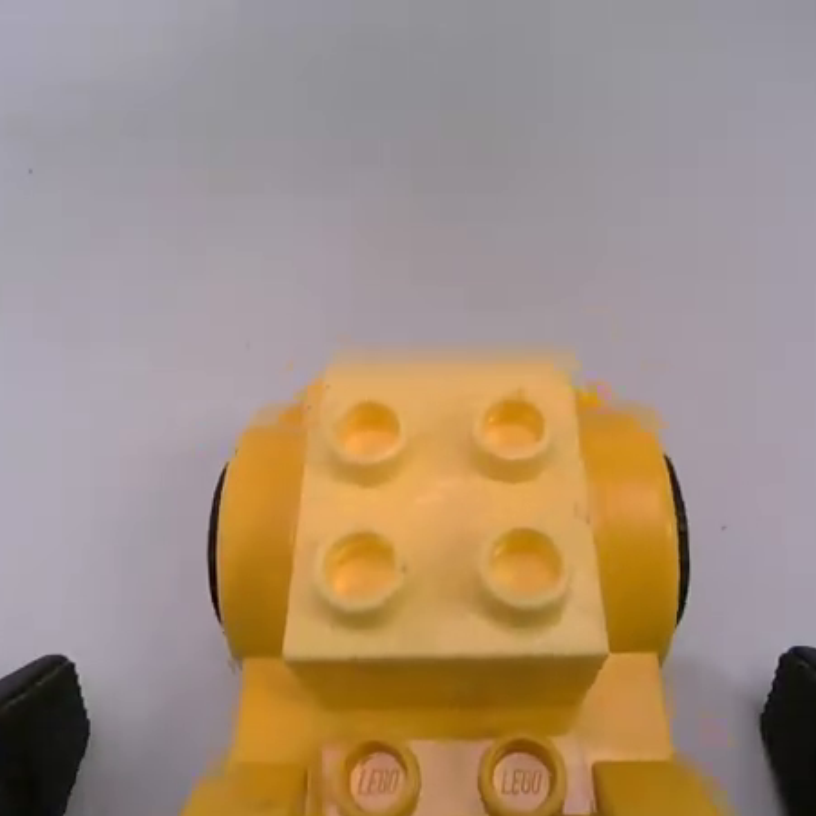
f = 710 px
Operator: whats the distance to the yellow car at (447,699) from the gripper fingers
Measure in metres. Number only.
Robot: 0.02
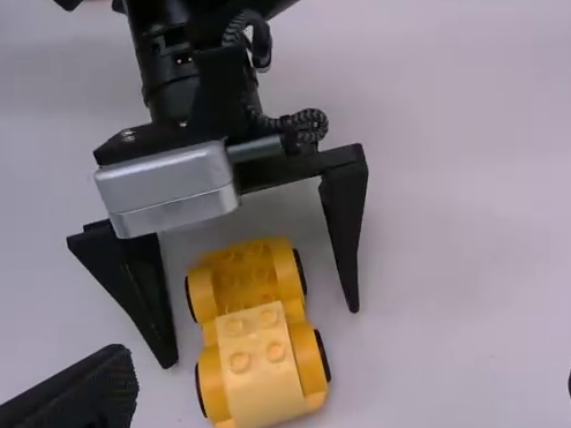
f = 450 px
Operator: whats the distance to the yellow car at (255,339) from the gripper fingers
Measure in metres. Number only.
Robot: 0.12
